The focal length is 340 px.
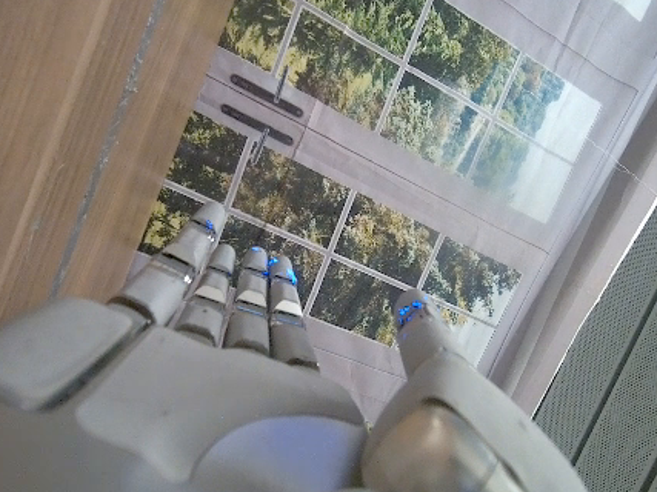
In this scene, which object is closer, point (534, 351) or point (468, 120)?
point (468, 120)

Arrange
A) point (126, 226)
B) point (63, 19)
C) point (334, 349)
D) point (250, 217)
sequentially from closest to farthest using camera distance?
point (63, 19), point (126, 226), point (250, 217), point (334, 349)

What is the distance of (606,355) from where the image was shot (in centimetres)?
129.8

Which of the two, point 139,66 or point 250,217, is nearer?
point 139,66

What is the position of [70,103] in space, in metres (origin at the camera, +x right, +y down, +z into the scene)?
(-0.170, -0.086, 0.219)

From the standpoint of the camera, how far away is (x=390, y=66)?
2.040 ft

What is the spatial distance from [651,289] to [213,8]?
5.180ft

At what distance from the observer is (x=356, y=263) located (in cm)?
65.0

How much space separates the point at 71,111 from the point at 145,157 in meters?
0.191

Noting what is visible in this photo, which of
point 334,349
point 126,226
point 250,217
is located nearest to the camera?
point 126,226

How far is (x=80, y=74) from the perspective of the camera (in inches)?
8.65

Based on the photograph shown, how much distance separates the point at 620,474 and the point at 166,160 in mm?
1543

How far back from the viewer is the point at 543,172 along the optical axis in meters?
0.715

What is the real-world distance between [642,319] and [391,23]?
1315mm

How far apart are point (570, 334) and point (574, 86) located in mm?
454

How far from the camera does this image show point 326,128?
60.6cm

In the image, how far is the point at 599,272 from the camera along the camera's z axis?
2.448 ft

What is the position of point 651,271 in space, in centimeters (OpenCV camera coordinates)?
(113.8, 8.9, 130.6)

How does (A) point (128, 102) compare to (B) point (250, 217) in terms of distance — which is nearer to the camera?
(A) point (128, 102)

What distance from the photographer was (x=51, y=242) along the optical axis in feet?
0.848

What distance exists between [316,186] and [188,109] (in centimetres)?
23.1

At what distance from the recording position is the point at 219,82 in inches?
21.81

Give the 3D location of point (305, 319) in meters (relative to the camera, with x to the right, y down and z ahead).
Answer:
(-0.046, 0.128, 0.637)
